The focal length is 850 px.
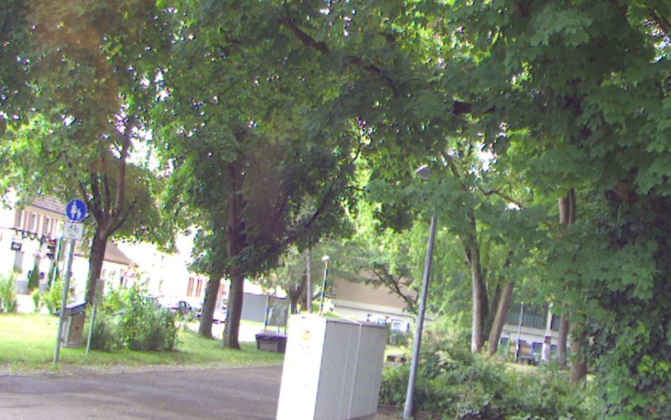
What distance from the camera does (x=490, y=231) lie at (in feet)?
25.3

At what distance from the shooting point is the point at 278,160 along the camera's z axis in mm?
26605

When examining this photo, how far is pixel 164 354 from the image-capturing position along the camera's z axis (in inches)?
824

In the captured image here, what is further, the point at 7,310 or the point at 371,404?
the point at 7,310

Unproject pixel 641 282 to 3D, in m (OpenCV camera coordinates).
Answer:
(2.66, 0.60, 7.31)

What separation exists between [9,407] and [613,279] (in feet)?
21.5

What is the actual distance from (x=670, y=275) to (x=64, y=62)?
871 centimetres

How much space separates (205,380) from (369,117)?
26.1ft

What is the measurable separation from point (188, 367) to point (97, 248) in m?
12.9

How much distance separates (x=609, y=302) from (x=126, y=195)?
2519 cm

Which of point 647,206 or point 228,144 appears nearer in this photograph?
point 647,206

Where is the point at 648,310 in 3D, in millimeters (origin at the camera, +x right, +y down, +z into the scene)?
(3155, 969, 8405)

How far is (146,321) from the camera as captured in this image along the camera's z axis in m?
21.3

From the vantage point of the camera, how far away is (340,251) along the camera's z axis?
5617 centimetres

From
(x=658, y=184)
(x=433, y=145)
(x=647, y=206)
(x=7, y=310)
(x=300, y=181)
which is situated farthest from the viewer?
(x=7, y=310)

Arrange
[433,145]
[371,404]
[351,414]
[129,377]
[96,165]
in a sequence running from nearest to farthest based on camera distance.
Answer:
[351,414], [371,404], [433,145], [129,377], [96,165]

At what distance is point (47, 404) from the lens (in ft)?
33.3

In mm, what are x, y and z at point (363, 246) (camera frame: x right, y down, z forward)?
(1868, 2418, 56697)

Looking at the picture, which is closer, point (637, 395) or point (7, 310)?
point (637, 395)

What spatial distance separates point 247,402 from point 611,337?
6.63 metres

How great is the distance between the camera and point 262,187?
2433 centimetres

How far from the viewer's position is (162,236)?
37581 mm

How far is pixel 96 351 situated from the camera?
18.8m
